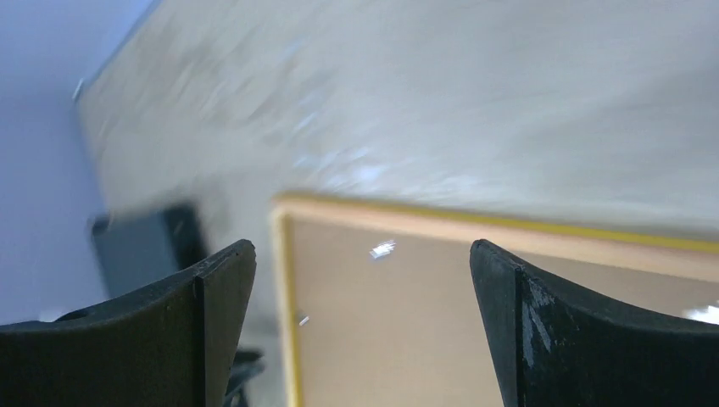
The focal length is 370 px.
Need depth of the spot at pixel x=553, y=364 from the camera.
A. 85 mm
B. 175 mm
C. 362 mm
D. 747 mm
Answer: A. 85 mm
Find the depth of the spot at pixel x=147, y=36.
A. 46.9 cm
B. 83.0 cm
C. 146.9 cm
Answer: A. 46.9 cm
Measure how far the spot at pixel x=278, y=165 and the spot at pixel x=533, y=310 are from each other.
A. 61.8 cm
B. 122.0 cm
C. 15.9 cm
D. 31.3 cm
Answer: D. 31.3 cm
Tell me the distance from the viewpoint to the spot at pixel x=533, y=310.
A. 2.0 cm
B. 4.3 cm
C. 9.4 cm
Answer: C. 9.4 cm
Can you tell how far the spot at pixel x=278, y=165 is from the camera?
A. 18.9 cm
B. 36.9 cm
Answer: B. 36.9 cm
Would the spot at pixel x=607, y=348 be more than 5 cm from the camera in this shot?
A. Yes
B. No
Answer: A. Yes
